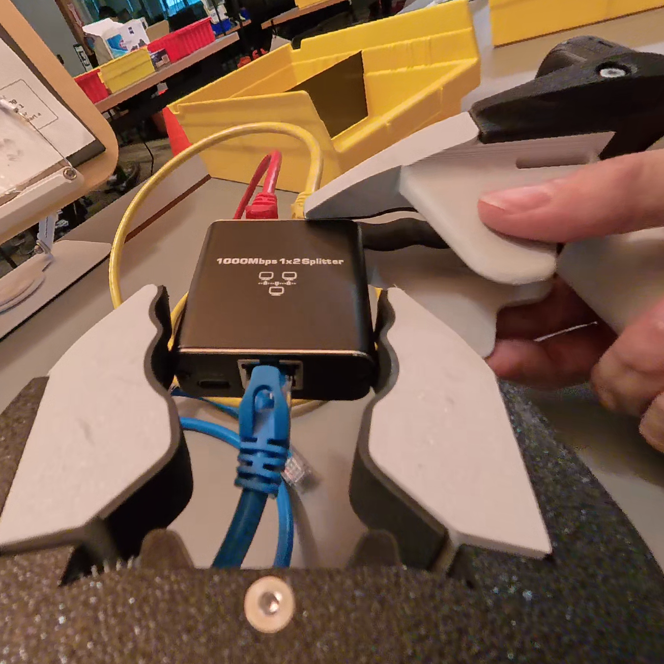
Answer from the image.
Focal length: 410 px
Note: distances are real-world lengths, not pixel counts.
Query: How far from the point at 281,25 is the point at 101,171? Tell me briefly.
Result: Around 3.506 m.
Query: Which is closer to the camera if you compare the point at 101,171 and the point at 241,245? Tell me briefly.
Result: That would be the point at 241,245.
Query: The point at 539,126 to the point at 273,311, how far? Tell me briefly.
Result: ~0.094 m
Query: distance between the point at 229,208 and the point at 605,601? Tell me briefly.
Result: About 0.465 m.
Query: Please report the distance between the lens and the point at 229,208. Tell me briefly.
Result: 0.459 m, roughly.
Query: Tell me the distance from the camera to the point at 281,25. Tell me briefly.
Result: Somewhere near 3.095 m.
